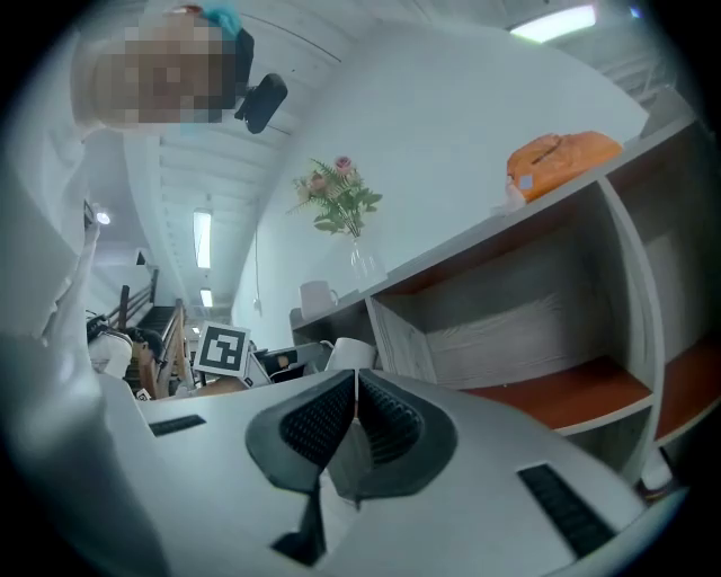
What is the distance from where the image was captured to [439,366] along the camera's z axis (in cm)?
29.6

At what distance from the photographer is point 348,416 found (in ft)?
0.317

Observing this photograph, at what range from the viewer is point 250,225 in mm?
1843

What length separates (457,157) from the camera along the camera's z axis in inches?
10.59

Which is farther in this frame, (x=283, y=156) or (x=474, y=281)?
(x=283, y=156)

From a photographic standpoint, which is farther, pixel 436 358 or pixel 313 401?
pixel 436 358

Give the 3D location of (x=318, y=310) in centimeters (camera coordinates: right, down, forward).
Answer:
(-10.3, 5.7, 40.8)

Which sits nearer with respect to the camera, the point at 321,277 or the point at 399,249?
the point at 399,249

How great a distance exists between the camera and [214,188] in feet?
4.676

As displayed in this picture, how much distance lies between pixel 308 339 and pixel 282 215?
86.5cm

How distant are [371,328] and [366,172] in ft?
1.466

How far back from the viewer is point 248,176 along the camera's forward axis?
1481mm

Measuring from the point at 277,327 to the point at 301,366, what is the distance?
33.22 inches

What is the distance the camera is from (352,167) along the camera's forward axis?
27.9 cm

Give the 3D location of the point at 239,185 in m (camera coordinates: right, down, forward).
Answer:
(-1.382, -1.168, 1.535)

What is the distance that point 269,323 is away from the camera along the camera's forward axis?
1108mm

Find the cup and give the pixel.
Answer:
(340, 353)

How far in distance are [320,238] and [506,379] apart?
2.179 ft
